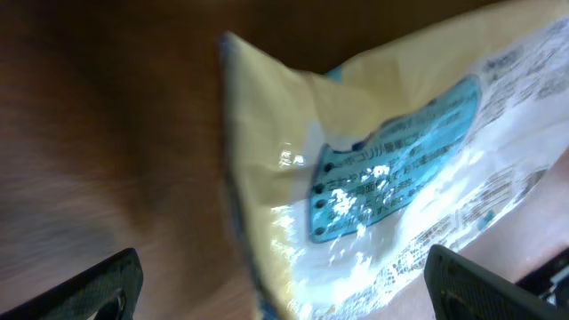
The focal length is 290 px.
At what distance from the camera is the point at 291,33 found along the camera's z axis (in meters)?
0.089

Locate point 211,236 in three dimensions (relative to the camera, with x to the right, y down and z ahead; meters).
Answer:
(-0.030, 0.031, 0.117)

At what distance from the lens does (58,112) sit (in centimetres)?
7.2

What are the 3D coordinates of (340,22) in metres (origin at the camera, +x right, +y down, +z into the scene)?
(0.018, -0.046, 0.095)

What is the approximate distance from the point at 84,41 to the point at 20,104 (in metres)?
0.021

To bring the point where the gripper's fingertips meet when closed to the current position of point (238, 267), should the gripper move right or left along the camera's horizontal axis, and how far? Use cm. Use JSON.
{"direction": "left", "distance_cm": 2.1}

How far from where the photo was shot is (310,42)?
0.094 meters

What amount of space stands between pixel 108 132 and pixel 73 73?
0.056 feet

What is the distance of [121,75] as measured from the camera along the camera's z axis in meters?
0.075

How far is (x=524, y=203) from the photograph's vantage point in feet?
0.895

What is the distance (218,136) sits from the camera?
96 millimetres

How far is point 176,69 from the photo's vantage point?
8.0 centimetres

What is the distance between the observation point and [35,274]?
0.091m

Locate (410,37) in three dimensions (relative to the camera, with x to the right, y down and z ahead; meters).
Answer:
(0.047, -0.046, 0.108)

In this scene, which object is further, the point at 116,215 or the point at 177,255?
the point at 177,255

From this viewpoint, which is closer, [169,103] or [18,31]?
[18,31]

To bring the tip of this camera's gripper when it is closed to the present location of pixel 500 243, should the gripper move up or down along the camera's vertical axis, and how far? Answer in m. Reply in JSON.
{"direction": "down", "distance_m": 0.053}

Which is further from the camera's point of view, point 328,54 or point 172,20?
point 328,54

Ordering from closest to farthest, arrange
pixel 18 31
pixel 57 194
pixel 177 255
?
pixel 18 31 < pixel 57 194 < pixel 177 255

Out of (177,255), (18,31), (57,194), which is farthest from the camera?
(177,255)

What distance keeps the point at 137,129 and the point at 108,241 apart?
4.2 cm

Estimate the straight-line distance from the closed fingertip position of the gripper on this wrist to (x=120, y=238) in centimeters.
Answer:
5.6

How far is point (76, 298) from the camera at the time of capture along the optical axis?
0.066 m

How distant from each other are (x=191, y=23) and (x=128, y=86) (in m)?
0.024

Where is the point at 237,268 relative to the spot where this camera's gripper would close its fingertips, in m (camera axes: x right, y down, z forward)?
(-0.021, 0.017, 0.039)
